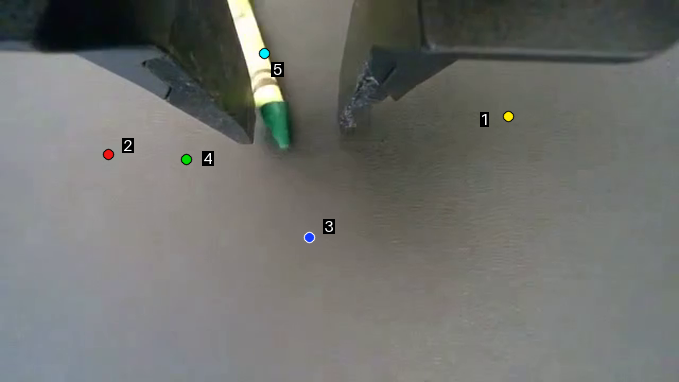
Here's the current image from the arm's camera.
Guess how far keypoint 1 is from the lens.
Close to 0.099 metres.
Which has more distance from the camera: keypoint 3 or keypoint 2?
Keypoint 2 sits farther back.
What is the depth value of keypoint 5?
The camera is 0.116 metres from keypoint 5.
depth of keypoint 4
About 0.123 metres.
